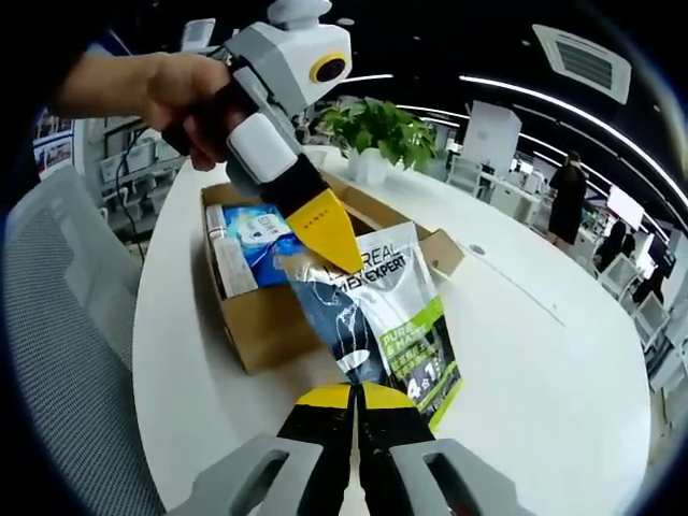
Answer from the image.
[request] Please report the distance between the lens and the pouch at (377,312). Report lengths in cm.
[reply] I'd say 12.9 centimetres.
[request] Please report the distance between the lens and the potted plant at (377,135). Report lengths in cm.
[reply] I'd say 57.5 centimetres.
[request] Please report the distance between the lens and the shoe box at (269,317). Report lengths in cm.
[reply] I'd say 14.5 centimetres.
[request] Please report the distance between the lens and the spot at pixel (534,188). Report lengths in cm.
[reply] I'd say 361.6 centimetres.
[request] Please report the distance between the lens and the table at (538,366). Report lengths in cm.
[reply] I'd say 20.6 centimetres.
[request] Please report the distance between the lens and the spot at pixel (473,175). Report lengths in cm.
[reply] I'd say 266.8 centimetres.
